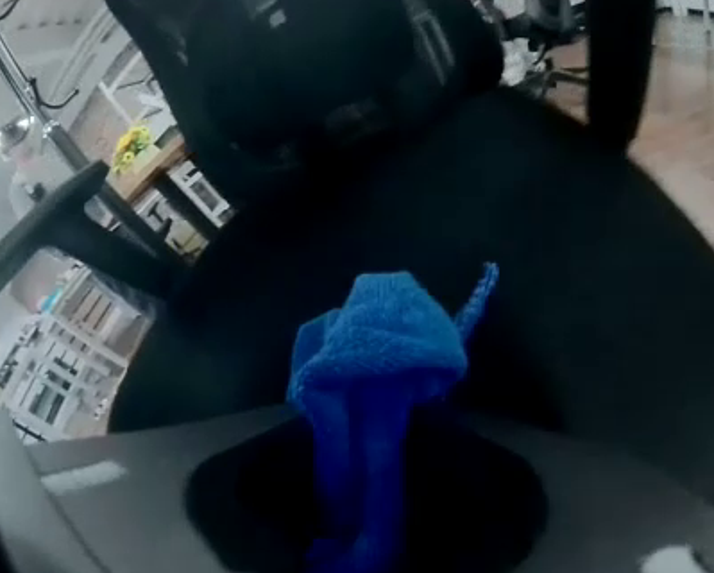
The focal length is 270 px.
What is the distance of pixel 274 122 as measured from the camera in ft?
1.071

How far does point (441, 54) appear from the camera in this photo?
9.78 inches

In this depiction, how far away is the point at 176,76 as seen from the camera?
0.293 m

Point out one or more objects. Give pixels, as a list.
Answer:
- cloth (382, 346)
- seat (605, 274)

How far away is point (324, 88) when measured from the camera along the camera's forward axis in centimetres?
28.7

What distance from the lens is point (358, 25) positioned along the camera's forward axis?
0.227 metres

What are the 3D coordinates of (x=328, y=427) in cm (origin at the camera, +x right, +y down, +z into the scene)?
(-0.9, 4.4, 8.0)

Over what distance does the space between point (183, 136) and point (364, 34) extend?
0.313 m

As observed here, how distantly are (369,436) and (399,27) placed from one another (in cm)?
37.2

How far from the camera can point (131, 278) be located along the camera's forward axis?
325mm

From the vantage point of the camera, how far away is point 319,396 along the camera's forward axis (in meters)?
0.078

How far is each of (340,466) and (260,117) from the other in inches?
15.65

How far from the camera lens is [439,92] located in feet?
0.927

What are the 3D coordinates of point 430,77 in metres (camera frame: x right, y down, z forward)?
(0.088, -0.257, 0.270)

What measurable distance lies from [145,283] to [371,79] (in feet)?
1.357
